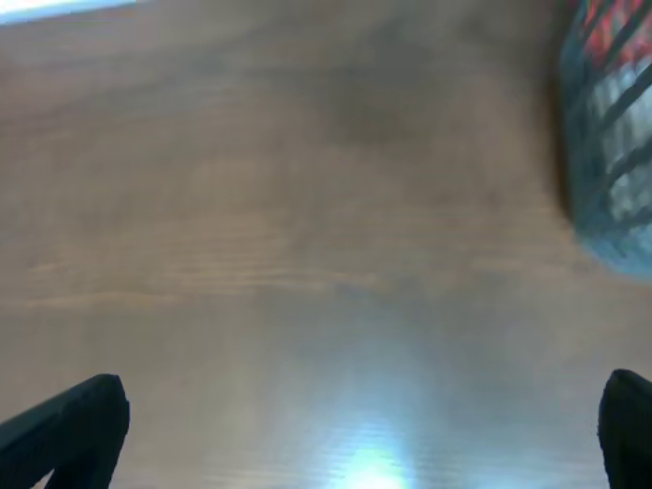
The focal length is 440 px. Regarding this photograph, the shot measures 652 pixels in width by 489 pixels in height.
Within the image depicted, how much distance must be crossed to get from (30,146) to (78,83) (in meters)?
0.09

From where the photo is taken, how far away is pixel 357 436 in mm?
414

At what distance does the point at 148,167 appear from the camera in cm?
48.2

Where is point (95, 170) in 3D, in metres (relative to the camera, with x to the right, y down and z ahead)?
(-0.255, -0.082, 0.492)

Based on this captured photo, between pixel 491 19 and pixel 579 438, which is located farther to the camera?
pixel 491 19

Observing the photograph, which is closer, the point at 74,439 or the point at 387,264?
the point at 74,439

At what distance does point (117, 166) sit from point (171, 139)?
0.07 meters

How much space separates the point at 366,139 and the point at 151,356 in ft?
1.03

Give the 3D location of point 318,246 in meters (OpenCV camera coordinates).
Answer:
(-0.007, 0.002, 0.441)

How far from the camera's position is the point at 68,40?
516 millimetres

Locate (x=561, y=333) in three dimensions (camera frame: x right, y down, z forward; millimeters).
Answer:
(214, 81, 395)

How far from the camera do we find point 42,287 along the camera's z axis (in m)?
0.49

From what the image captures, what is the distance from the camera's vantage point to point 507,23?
43.4cm

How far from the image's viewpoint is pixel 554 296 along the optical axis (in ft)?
1.31

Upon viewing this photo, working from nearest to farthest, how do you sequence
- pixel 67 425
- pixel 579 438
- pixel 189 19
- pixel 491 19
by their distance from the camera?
pixel 67 425 < pixel 579 438 < pixel 491 19 < pixel 189 19

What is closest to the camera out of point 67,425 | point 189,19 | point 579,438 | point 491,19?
point 67,425

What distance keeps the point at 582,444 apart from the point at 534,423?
4.3 cm

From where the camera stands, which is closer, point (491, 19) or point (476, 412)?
point (476, 412)

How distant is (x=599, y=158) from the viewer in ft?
1.05

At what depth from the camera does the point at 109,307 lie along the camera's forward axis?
471mm

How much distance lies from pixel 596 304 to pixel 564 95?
0.19 metres

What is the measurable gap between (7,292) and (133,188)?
7.33 inches

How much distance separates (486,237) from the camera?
0.41 metres
